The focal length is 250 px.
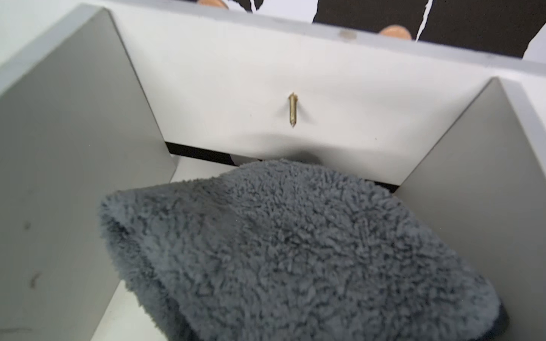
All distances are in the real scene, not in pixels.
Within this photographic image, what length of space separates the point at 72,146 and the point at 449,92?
0.175 meters

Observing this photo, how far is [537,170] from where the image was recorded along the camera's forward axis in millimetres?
81

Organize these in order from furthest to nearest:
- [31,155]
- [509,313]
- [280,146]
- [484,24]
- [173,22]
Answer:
[484,24], [280,146], [173,22], [31,155], [509,313]

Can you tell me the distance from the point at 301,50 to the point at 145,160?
0.378ft

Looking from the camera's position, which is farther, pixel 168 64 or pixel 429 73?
pixel 168 64

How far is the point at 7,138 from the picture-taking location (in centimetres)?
9.5

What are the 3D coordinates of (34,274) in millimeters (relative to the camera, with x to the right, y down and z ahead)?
(-99, 41, 107)

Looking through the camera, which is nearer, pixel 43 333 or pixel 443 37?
pixel 43 333

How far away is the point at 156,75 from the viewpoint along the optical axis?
15.2 cm

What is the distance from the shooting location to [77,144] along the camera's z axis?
121mm

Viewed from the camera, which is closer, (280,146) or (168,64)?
(168,64)

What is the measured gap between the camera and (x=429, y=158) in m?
0.145

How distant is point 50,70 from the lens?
108 mm

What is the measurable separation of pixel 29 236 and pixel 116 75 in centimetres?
8.0

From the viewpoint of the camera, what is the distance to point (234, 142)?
0.174m

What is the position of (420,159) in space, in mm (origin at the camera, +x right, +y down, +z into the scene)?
(90, -6, 152)

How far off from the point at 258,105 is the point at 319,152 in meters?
0.047

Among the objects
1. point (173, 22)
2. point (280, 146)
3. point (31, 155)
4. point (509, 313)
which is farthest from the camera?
point (280, 146)

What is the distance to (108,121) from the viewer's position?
5.41 inches

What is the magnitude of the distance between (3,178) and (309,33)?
0.129 m

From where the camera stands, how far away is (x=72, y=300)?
0.412ft

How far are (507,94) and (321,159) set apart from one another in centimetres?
9.4

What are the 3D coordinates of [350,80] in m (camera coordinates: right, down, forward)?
(0.039, -0.040, 0.128)
